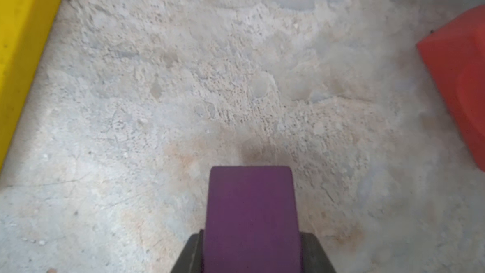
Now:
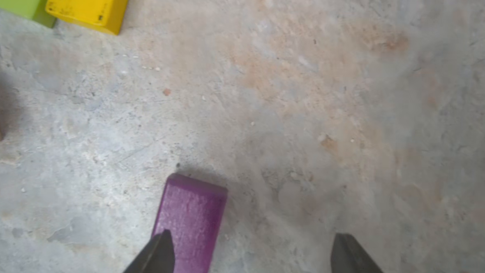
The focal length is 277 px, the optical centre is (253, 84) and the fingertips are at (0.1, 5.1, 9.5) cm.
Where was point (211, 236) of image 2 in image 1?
out of view
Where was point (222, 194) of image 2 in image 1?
out of view
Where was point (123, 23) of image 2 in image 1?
out of view
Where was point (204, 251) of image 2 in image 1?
out of view
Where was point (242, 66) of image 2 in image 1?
[150, 249]
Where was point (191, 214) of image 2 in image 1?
out of view
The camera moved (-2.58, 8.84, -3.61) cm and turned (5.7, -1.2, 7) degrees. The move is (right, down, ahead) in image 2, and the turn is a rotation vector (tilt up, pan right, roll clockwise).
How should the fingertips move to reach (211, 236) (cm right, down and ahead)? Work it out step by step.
Same point in image 1: out of view, so can't triangulate
Depth ≈ 12.3 cm
Right of the camera ≈ -1.8 cm
Down from the camera ≈ 6.3 cm
From the fingertips = (right, down, depth) − fingertips = (-1.8, 6.3, 12.3) − (0.1, 5.1, 9.5) = (-1.9, 1.2, 2.8) cm
If I closed now, would that point be between the fingertips? no
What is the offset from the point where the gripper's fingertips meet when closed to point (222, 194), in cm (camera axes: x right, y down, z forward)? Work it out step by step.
Same point in image 1: out of view, so can't triangulate
Depth ≈ 12.7 cm
Right of the camera ≈ -1.4 cm
Down from the camera ≈ 4.7 cm
From the fingertips = (right, down, depth) − fingertips = (-1.4, 4.7, 12.7) − (0.1, 5.1, 9.5) = (-1.5, -0.4, 3.2) cm
If I closed now, would that point be between the fingertips? no
